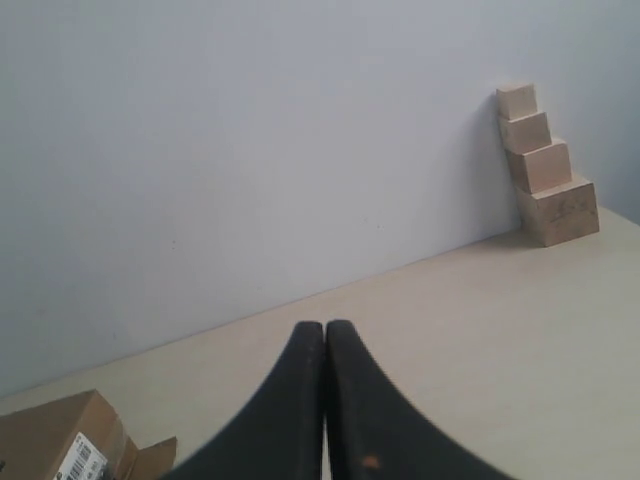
Given 100 cm, is the box seen at (60, 440) nearer the camera than that?
Answer:
yes
So how far away from us is point (531, 190) in this picture? (Unit: centimetres) A rough figure will do.
Answer:
70
How far does the camera sit from point (63, 386)? (Unit: centimetres) A rough figure will do.
Answer:
80
More than 48 cm between the camera and point (549, 169)?
Answer:
yes
Where along the depth axis is point (247, 254), counting from the camera? (Unit: centimetres) A rough figure will do.
Answer:
77
